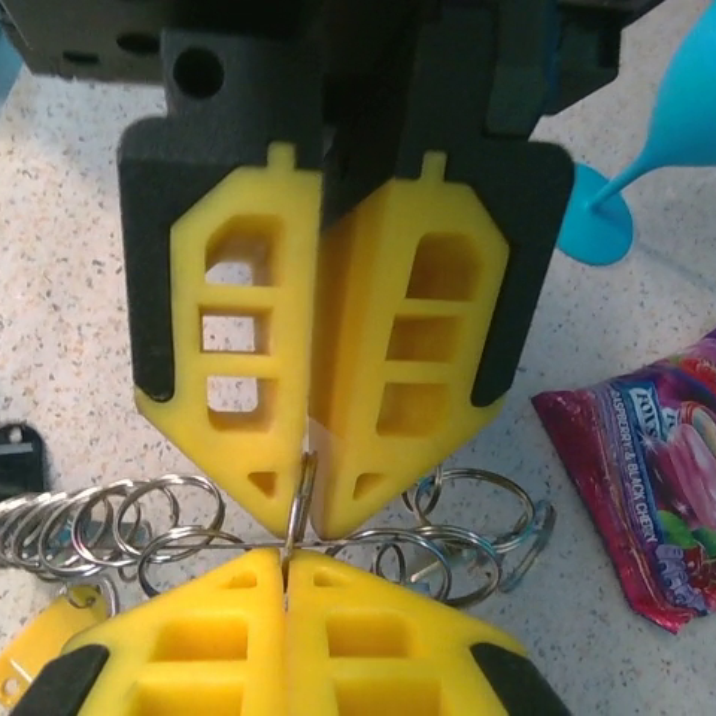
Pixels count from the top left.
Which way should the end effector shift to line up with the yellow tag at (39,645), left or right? I'm going with left.
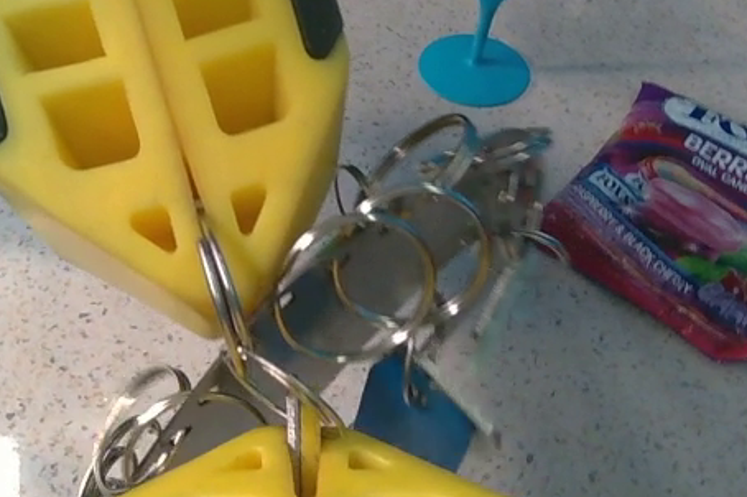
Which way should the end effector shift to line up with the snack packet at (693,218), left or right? I'm going with right.
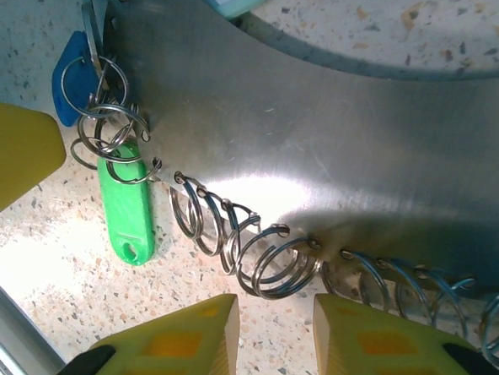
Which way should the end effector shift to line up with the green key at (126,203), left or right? I'm going with left.
